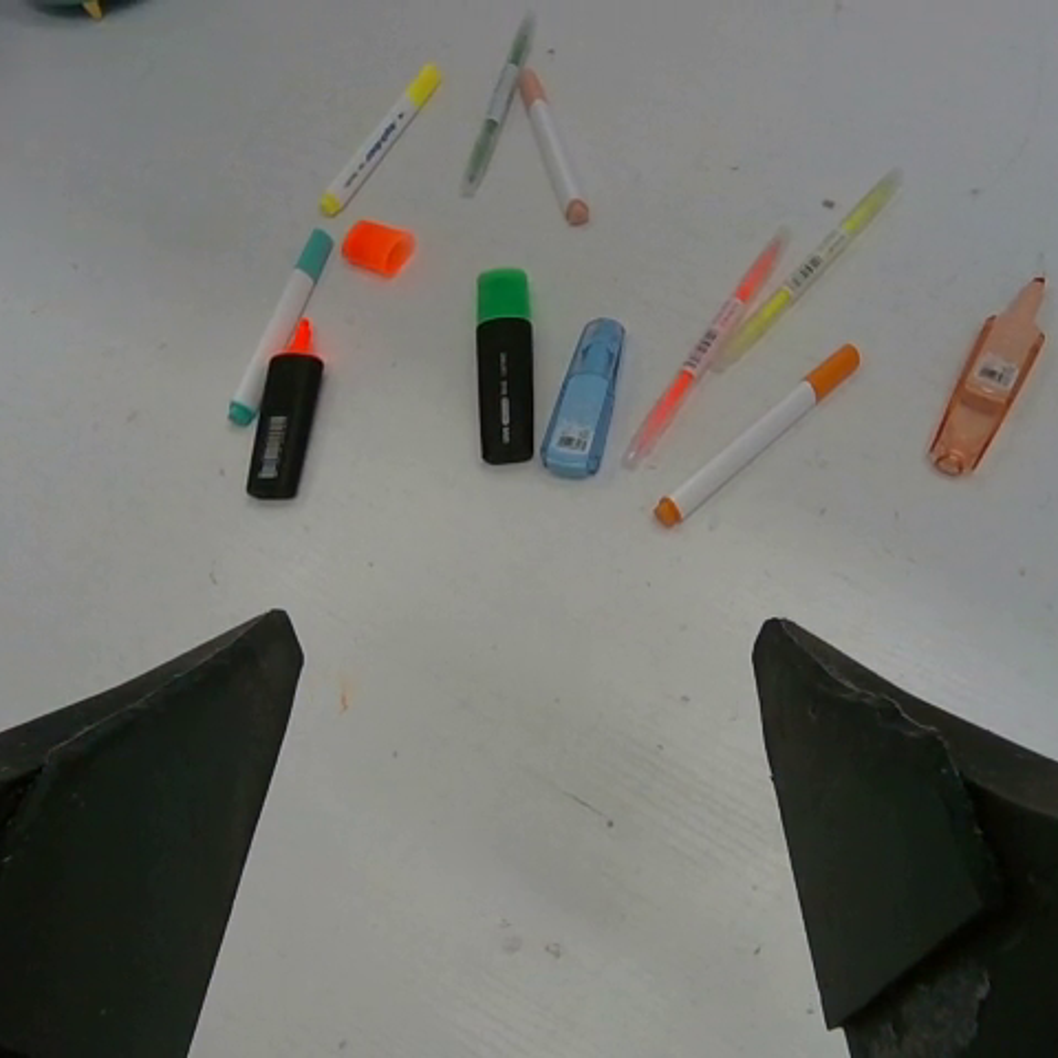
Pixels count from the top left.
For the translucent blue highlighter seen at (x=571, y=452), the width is 2.5 cm.
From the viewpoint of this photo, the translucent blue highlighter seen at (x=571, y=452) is 38.3 cm away.
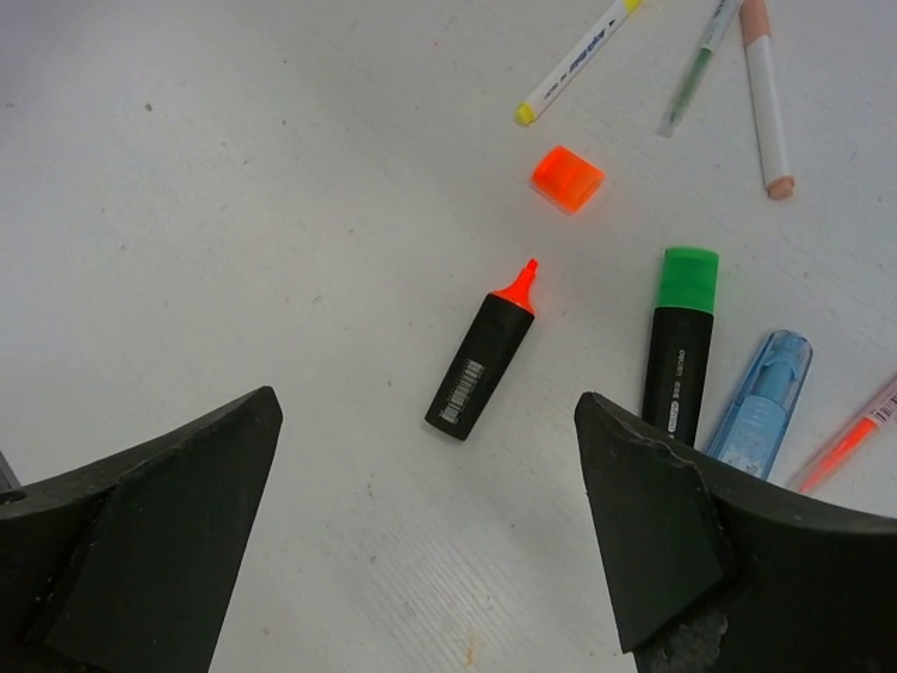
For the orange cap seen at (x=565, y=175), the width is 3.3 cm.
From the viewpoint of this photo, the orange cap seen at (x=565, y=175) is 29.4 cm away.
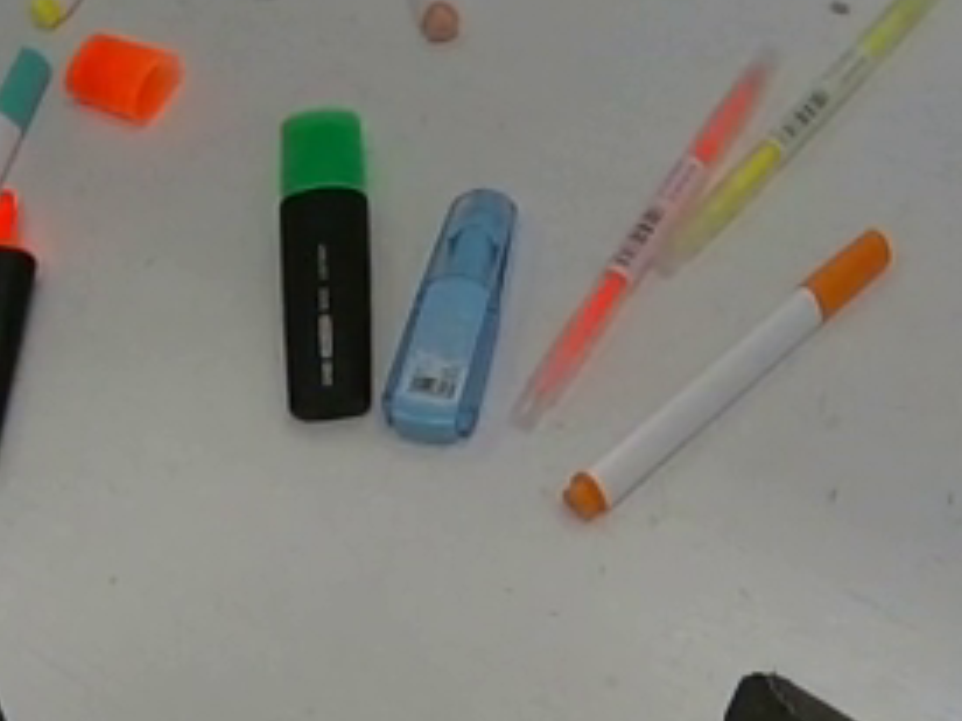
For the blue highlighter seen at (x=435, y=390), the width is 2.5 cm.
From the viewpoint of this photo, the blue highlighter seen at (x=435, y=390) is 38.3 cm away.
